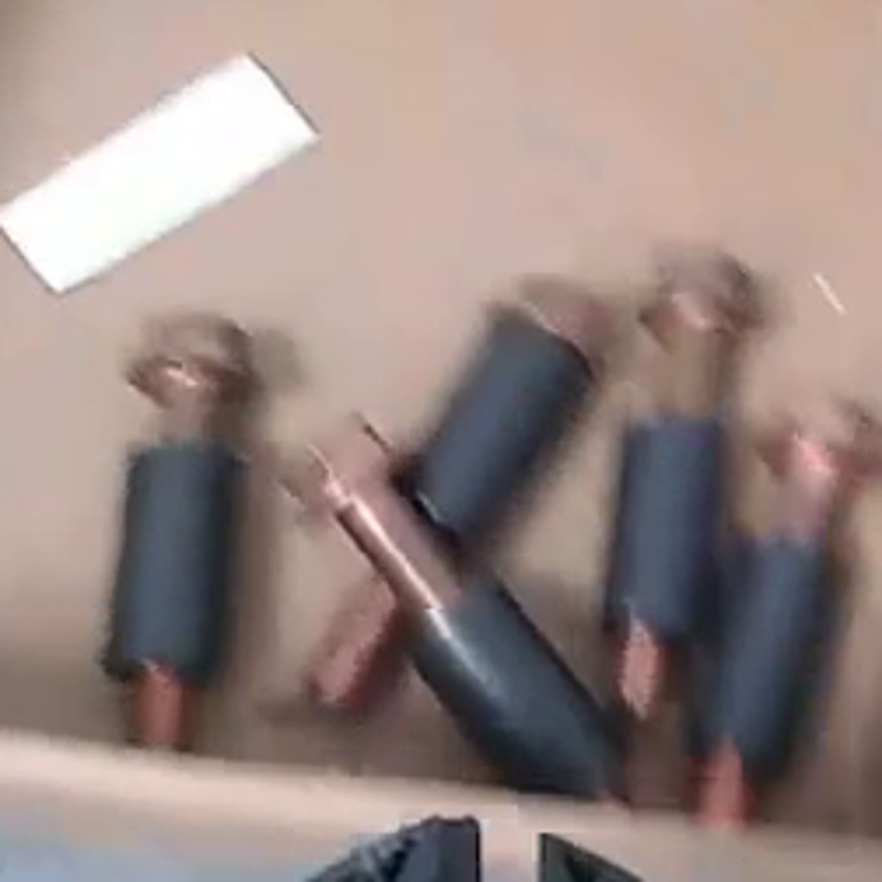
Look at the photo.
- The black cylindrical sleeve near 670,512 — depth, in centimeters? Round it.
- 24 cm.
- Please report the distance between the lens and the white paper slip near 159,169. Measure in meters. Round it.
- 0.27 m.
